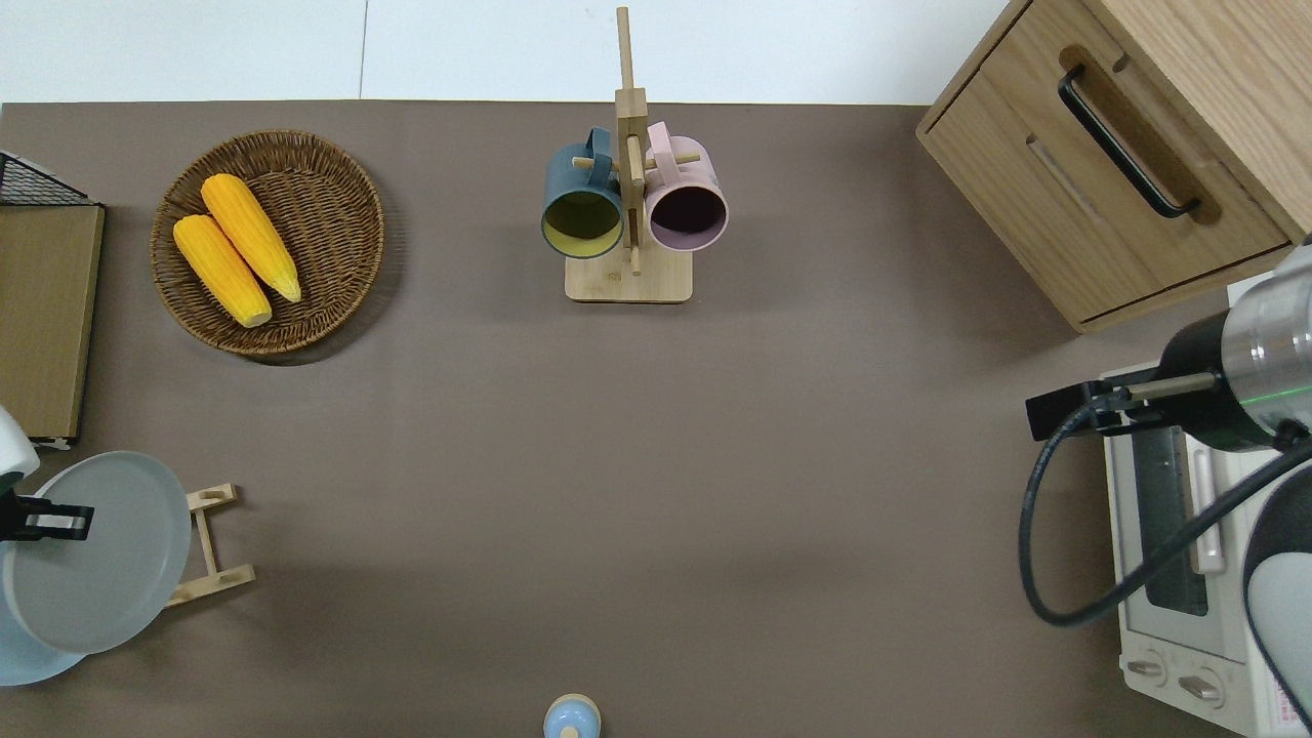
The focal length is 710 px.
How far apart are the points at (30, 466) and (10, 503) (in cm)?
7.3
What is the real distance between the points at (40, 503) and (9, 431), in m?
0.14
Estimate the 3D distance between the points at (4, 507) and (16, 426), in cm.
8.1
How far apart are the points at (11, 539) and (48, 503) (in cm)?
4.2
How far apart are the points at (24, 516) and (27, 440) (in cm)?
9.5
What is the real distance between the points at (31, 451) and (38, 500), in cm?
13.0
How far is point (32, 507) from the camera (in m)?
0.53
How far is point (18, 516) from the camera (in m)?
0.52
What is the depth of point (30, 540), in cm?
56.1
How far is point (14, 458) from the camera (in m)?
0.46
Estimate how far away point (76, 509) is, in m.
0.56
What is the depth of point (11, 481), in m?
0.47
